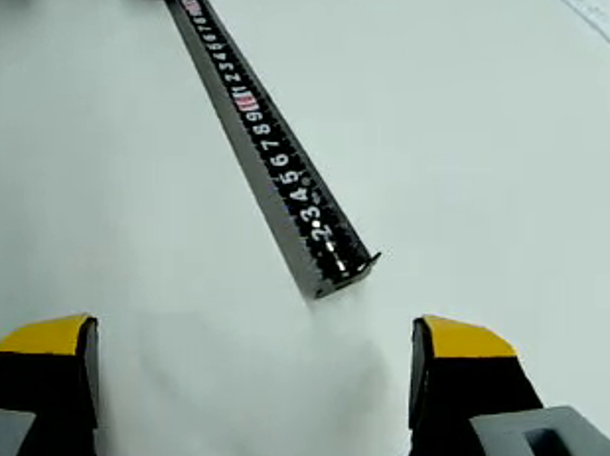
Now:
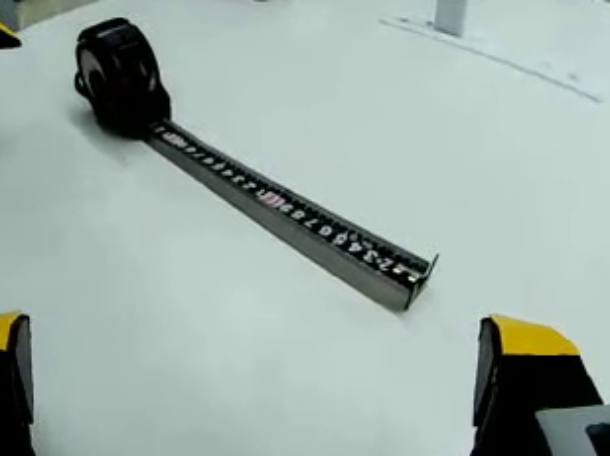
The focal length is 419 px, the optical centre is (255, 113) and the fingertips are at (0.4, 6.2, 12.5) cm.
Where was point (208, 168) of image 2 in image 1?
[205, 45]
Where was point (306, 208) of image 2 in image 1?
[276, 125]
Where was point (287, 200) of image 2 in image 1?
[261, 107]
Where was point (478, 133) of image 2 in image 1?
[543, 116]
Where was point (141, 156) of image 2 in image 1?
[155, 15]
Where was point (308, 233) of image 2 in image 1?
[259, 156]
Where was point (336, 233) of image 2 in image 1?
[289, 168]
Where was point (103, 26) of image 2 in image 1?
out of view
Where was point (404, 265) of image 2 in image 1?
[340, 245]
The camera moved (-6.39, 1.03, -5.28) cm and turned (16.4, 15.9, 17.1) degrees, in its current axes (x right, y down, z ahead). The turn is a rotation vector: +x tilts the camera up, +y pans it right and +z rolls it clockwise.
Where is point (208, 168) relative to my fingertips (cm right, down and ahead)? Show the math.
Same point in image 1: (205, 45)
Lens distortion: small
Without the rotation = (205, 45) rotated by (-16.4, -15.9, -17.1) degrees = (80, 202)
Parallax in x = 80 - 208 = -128 px
Pixels from centre = 80 - 255 = -175 px
Depth = (focal length * move right - pixels from centre * move ahead) / parallax = (419 * (-6.39) - (-175) * (-5.28)) / (-128) = (-2677.41 - 924) / (-128) = -3601.41 / (-128) = 28.1 cm
Right of the camera = (x - centre x) * depth / focal length = (208 - 255) * 28.1 / 419 = -3.2 cm
Down from the camera = (y - centre y) * depth / focal length = (168 - 113) * 28.1 / 419 = 3.7 cm
Offset = (right, down, depth) - fingertips = (-3.2, 3.7, 28.1) - (0.4, 6.2, 12.5) = (-3.6, -2.5, 15.6) cm
Between the fingers? no
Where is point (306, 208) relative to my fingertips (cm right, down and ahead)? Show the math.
Same point in image 1: (276, 125)
Lens distortion: small
Without the rotation = (276, 125) rotated by (-16.4, -15.9, -17.1) degrees = (179, 261)
Parallax in x = 179 - 306 = -127 px
Pixels from centre = 179 - 255 = -76 px
Depth = (focal length * move right - pixels from centre * move ahead) / parallax = (419 * (-6.39) - (-76) * (-5.28)) / (-127) = (-2677.41 - 401.28) / (-127) = -3078.69 / (-127) = 24.2 cm
Right of the camera = (x - centre x) * depth / focal length = (306 - 255) * 24.2 / 419 = 2.9 cm
Down from the camera = (y - centre y) * depth / focal length = (208 - 113) * 24.2 / 419 = 5.5 cm
Offset = (right, down, depth) - fingertips = (2.9, 5.5, 24.2) - (0.4, 6.2, 12.5) = (2.5, -0.7, 11.7) cm
Between the fingers? no
